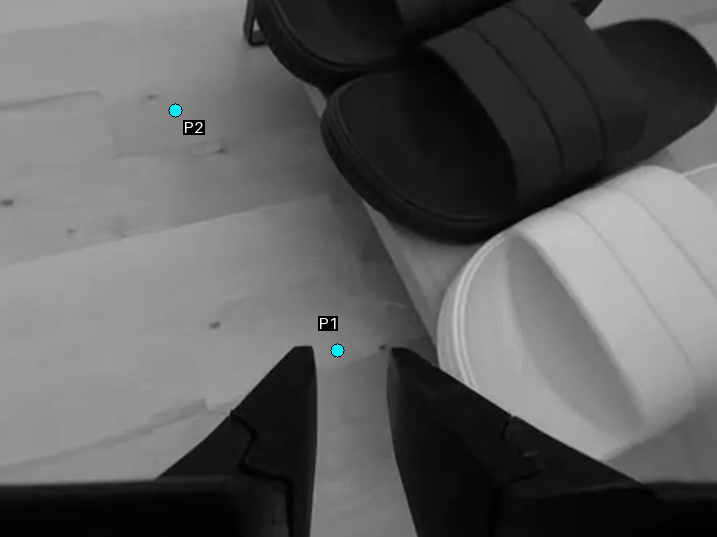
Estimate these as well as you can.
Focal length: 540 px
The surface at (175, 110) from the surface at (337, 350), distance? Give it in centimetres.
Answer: 16
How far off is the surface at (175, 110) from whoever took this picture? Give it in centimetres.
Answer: 29
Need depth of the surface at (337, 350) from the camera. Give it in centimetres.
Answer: 27
